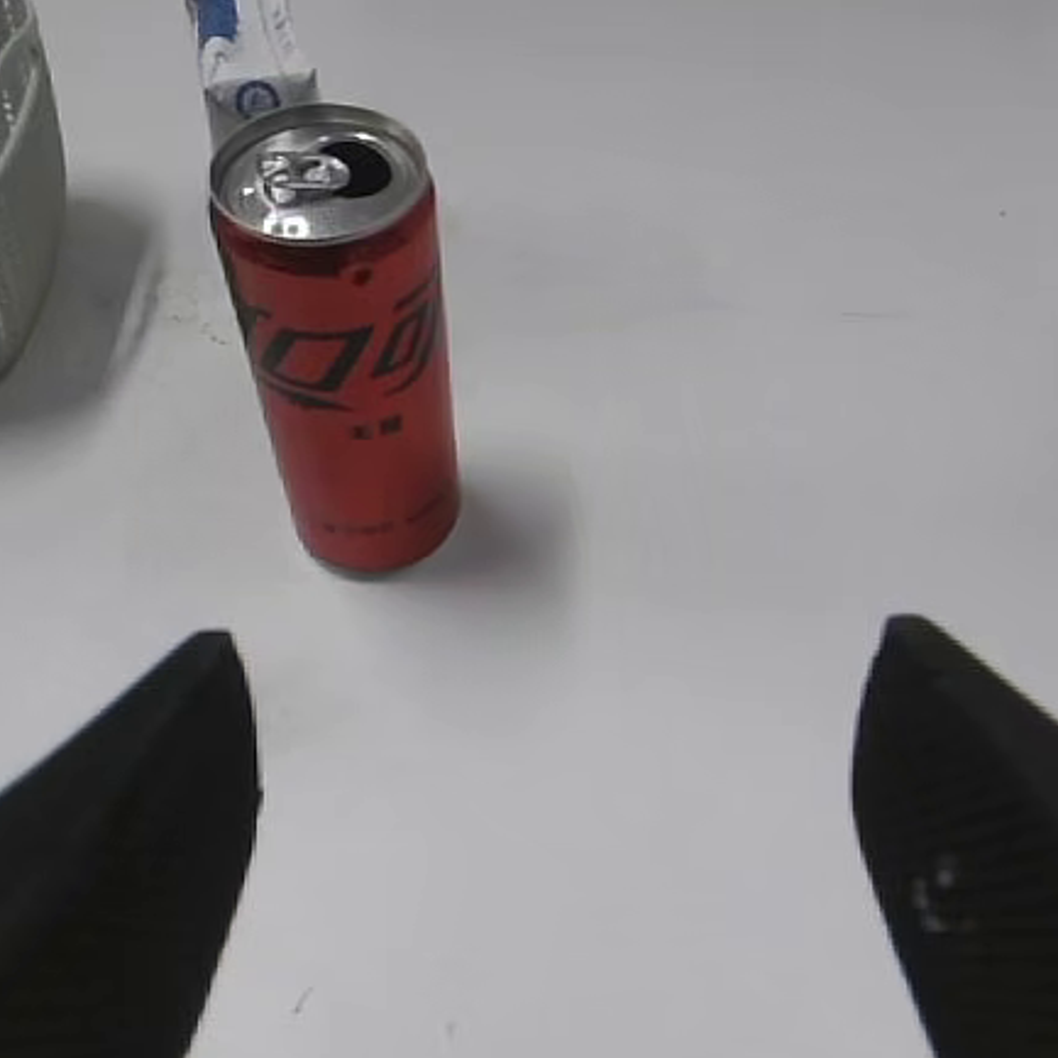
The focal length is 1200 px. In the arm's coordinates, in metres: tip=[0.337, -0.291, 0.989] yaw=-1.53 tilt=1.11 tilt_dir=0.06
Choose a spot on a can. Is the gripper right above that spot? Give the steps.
Can: at (321, 186)
Where the gripper would land: below the picture
Error right in the picture ~ -0.057 m
Error up in the picture ~ 0.178 m
Picture right, in the arm's axes = (cos(yaw), sin(yaw)) = (cos(-1.53), sin(-1.53)) = (0.041, -0.999)
Picture up, in the arm's axes = (-sin(yaw), cos(yaw)) = (0.999, 0.041)
Move = error right * picture right + error up * picture up = -0.057 * (0.041, -0.999) + 0.178 * (0.999, 0.041) = (0.175, 0.064) m
Goal = tip + move = (0.337, -0.291) + (0.175, 0.064) = (0.512, -0.227) m
Distance to move = sqrt(0.175**2 + 0.064**2) = 0.186 m
Lined up (within 0.02 m)? 0.186 >= 0.02, so no
